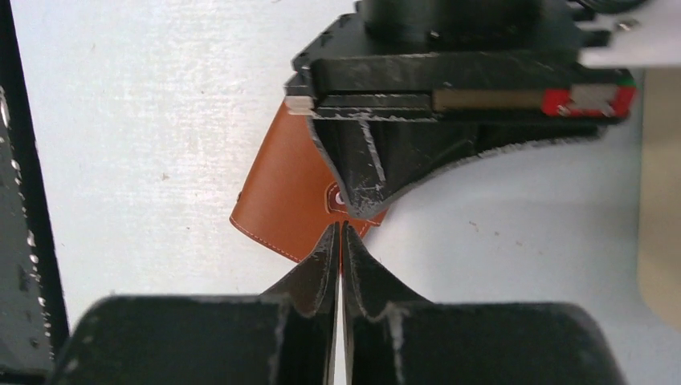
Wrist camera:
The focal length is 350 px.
> Please report the distance between the lens and point 19,139. [centimeters]
22.5
> How far from the camera would you say point 2,190 is (centimeters)?
23.2
> What's farther from the viewpoint: point 197,169 or point 394,188?
point 197,169
